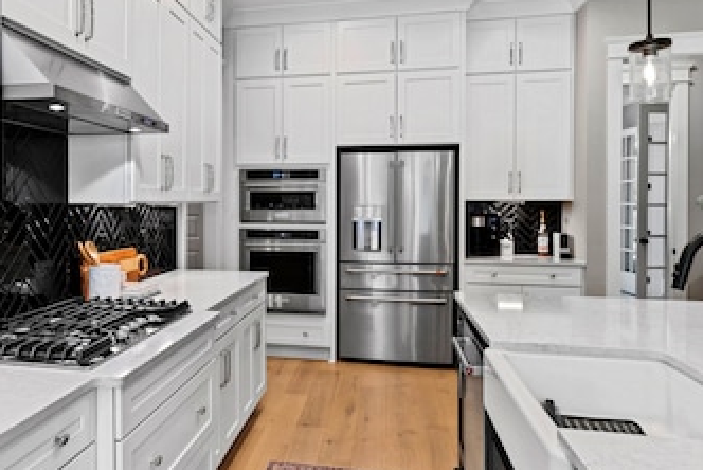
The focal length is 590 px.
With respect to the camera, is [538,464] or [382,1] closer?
[538,464]

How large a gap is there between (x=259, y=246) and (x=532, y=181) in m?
2.19

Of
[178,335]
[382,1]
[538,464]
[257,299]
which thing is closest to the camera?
[538,464]

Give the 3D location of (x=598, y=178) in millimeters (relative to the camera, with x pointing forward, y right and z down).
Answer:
(4699, 1713, -427)

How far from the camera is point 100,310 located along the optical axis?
2097mm

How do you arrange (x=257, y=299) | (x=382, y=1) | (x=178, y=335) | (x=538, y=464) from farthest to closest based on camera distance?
1. (x=382, y=1)
2. (x=257, y=299)
3. (x=178, y=335)
4. (x=538, y=464)

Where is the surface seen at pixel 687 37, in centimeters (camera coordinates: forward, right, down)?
(449, 222, -138)

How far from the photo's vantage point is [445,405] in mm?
3989

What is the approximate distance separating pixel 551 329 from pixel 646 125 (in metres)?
3.19

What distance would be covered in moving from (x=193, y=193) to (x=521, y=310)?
5.88ft

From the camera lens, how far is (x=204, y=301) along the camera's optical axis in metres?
2.58

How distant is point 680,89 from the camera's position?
5090 millimetres

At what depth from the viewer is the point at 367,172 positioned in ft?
15.4

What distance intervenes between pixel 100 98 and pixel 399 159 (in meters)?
3.11

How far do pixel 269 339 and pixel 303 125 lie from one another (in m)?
1.75

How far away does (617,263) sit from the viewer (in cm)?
479

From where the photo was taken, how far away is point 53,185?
2.29 metres

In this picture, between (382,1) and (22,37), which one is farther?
(382,1)

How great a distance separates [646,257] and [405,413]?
7.45 ft

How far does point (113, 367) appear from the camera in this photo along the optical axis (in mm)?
1504

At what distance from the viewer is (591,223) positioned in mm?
4719

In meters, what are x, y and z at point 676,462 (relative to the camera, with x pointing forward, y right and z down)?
(1.17, 0.53, 0.38)

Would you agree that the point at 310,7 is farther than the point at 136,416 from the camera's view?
Yes
